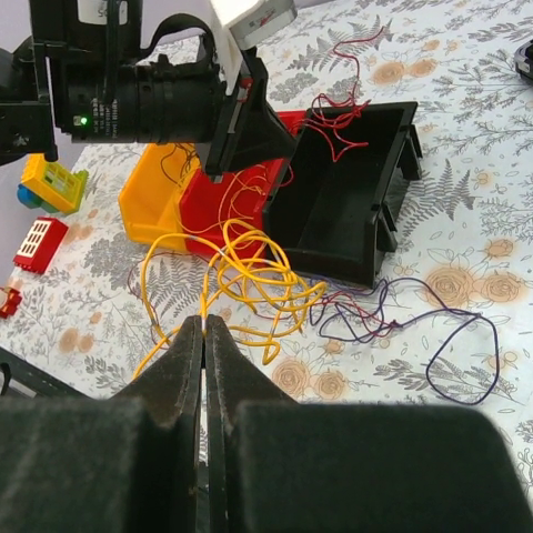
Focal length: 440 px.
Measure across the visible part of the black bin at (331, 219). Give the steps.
Actual span: about 18.1 cm
Edges: (314, 275), (372, 106)
Span in pixels = sqrt((372 - 314)^2 + (275 - 106)^2) = 179 px
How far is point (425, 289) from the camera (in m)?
0.408
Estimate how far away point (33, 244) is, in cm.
76.7
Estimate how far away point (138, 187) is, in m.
0.621
